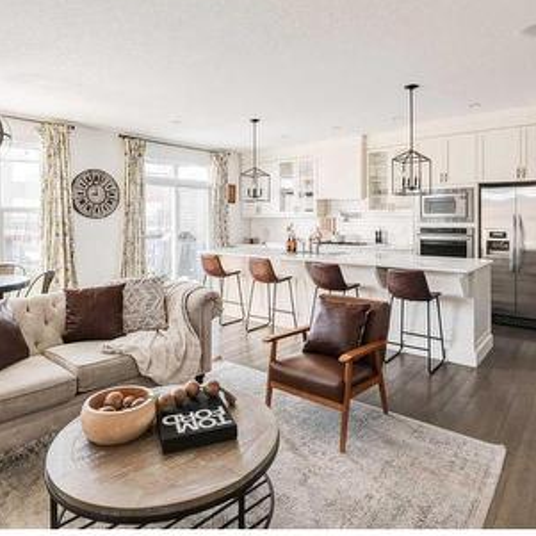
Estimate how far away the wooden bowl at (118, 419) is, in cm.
168.0
